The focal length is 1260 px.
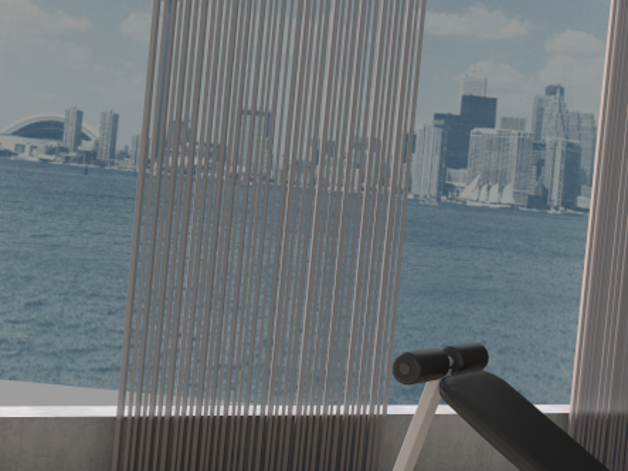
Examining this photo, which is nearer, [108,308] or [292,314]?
[292,314]

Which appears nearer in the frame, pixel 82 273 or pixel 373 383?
pixel 373 383

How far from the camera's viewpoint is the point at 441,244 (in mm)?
34073

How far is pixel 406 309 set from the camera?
112 feet

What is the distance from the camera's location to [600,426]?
17.8ft

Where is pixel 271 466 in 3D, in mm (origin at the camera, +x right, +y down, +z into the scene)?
(-158, 858, 4693)

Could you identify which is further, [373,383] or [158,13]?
[373,383]

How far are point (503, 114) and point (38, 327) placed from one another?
13906mm

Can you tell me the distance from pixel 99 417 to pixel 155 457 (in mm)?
240

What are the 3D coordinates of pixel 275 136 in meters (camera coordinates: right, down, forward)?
(-1.03, -2.67, 34.13)

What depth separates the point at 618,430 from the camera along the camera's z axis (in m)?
5.48

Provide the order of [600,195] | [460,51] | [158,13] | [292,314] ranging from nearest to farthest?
[158,13], [292,314], [600,195], [460,51]

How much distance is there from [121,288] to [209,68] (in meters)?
30.5

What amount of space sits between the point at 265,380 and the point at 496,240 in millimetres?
29779

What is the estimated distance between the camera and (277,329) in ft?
15.3

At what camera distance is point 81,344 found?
3452 cm

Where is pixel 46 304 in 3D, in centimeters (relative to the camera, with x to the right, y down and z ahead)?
(-730, 187, 3453)

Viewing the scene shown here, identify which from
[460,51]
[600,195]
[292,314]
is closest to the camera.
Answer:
[292,314]

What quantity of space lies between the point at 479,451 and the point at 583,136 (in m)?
29.5

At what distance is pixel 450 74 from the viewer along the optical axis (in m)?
33.9

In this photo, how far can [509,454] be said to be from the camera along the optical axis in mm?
3014

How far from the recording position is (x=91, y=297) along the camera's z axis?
34.5 metres

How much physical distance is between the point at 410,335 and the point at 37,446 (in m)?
30.1
